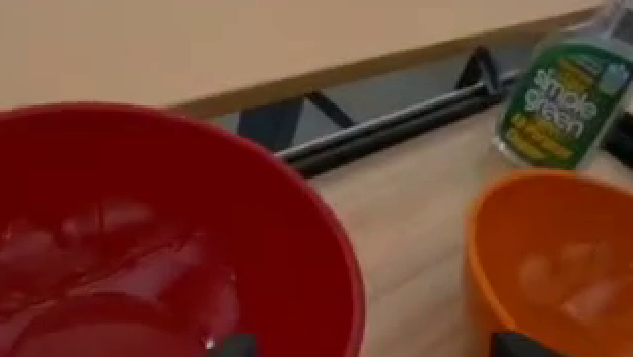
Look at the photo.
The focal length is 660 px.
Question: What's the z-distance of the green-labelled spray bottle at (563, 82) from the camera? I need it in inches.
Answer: 25.8 inches

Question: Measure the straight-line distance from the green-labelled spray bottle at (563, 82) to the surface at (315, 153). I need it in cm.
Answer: 25.7 centimetres

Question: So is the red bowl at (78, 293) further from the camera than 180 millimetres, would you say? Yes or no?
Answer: Yes

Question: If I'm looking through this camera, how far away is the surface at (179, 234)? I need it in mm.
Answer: 439 millimetres

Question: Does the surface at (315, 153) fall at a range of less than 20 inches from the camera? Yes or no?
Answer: No

